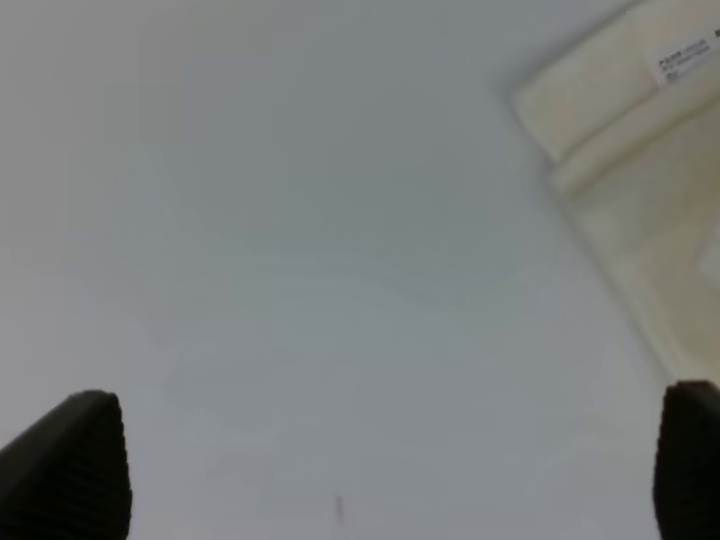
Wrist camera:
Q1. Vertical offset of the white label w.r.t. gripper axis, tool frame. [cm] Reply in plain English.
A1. In the gripper's frame, the white label sits relative to its pointing line, up or down, at 1.6 centimeters up.

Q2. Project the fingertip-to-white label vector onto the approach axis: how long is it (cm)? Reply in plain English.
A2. The axial distance from the jaws to the white label is 15.3 centimeters.

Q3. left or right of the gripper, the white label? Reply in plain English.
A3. The white label lies to the gripper's right.

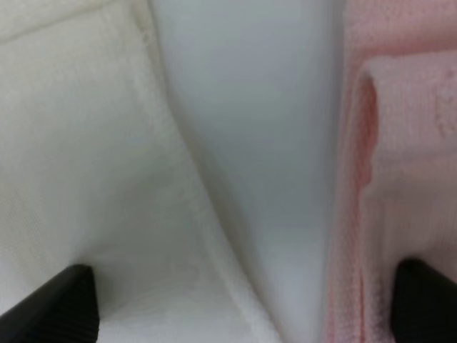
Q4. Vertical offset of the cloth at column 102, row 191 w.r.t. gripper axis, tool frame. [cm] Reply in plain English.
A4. In the gripper's frame, the cloth at column 102, row 191 sits relative to its pointing line, up or down, at 2.7 centimeters up.

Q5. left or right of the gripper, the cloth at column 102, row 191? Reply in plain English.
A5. The cloth at column 102, row 191 lies to the gripper's left.

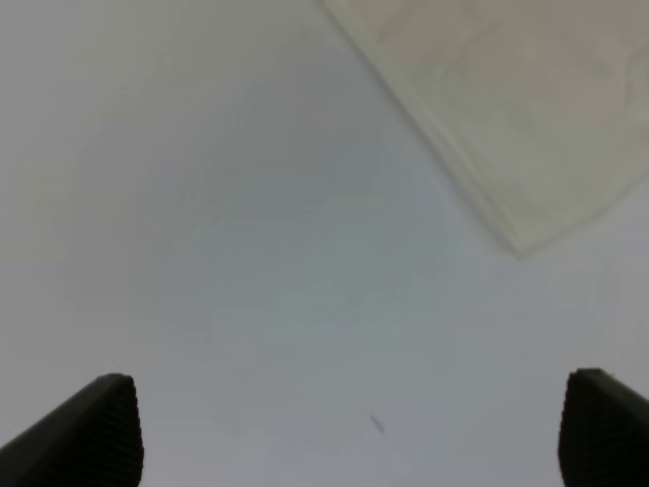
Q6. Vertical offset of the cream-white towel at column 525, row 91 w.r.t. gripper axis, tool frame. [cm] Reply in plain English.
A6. In the gripper's frame, the cream-white towel sits relative to its pointing line, up or down, at 3.8 centimeters up.

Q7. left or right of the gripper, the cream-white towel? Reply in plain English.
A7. The cream-white towel lies to the gripper's right.

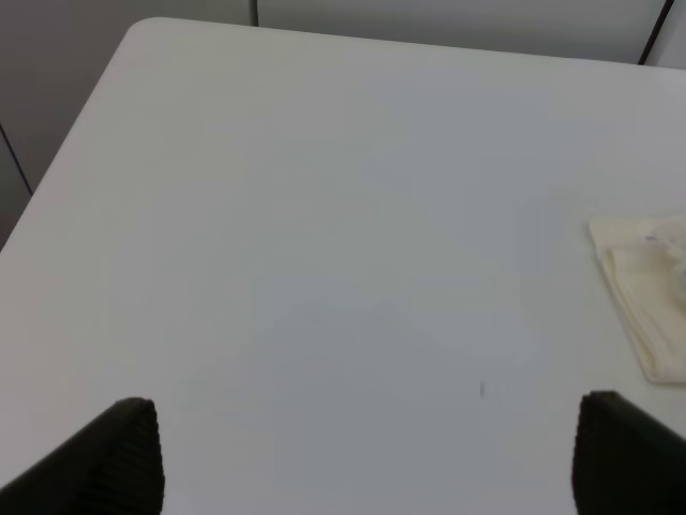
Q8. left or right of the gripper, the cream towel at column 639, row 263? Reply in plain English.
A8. The cream towel lies to the gripper's right.

